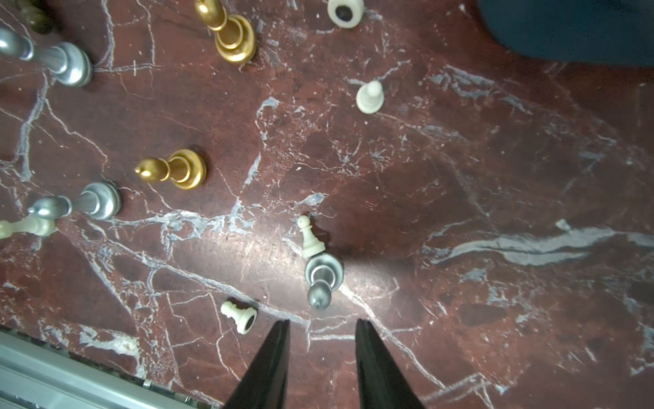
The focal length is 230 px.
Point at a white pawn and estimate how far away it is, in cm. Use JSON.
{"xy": [371, 92], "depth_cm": 13.3}
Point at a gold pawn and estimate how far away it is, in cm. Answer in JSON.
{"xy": [232, 29], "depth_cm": 13.3}
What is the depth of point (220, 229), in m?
0.162
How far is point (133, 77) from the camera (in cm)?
15.6
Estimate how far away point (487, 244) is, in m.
0.144
